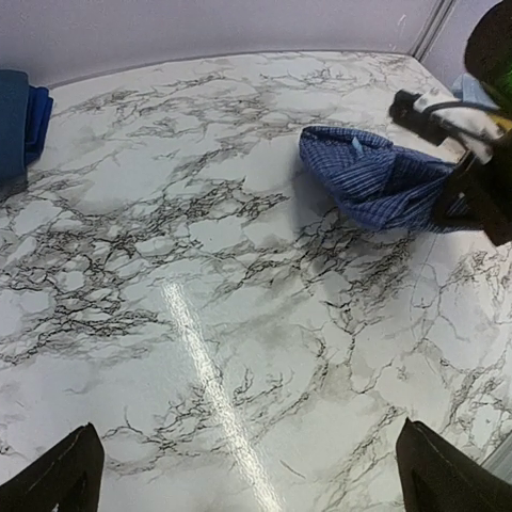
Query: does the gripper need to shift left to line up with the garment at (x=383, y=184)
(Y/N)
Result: N.
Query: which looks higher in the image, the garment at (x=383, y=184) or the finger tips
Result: The garment at (x=383, y=184).
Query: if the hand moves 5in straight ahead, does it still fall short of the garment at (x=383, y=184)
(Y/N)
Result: Y.
